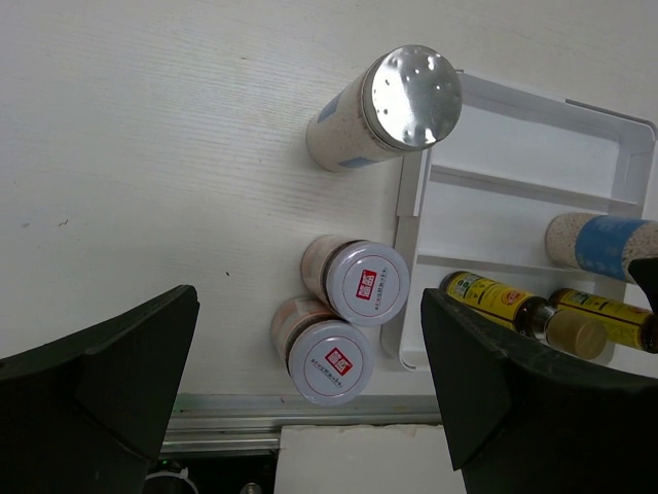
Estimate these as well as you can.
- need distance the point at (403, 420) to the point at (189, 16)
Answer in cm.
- That's roughly 42.3 centimeters.
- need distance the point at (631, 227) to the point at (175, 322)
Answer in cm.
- That's roughly 39.7 centimeters.
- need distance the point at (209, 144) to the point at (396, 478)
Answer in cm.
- That's roughly 37.6 centimeters.
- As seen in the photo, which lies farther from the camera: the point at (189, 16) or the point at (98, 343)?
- The point at (189, 16), it's more distant.
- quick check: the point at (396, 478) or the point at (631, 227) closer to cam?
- the point at (631, 227)
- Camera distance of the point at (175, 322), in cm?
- 13.0 centimeters, roughly.
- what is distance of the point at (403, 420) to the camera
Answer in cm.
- I'd say 41.8 centimeters.
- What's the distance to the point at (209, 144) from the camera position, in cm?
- The depth is 33.8 centimeters.
